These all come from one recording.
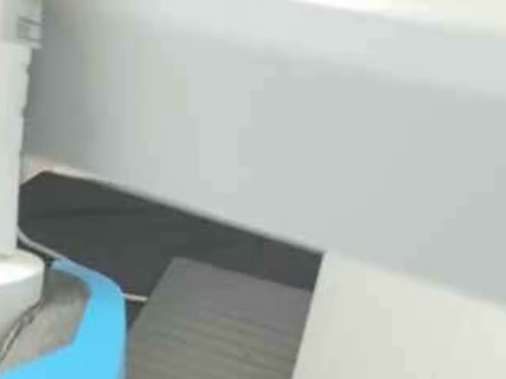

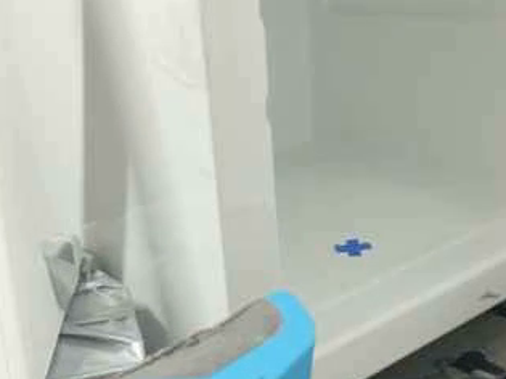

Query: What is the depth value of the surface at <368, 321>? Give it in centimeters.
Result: 40.8
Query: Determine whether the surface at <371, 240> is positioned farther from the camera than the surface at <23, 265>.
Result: Yes
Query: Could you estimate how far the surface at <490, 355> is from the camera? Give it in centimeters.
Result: 45.9
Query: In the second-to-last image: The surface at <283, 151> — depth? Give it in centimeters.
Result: 14.8
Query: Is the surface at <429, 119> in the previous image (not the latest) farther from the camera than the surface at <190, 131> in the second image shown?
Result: No
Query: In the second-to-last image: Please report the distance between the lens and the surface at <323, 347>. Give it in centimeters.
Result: 45.6
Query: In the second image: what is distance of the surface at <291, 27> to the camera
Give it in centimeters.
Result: 67.3
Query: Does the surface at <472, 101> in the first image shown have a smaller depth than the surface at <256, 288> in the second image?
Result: Yes
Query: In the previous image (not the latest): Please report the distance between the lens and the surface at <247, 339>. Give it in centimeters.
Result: 63.5
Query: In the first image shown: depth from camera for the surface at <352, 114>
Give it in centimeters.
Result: 14.2
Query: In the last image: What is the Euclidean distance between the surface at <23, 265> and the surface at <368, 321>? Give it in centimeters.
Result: 20.4
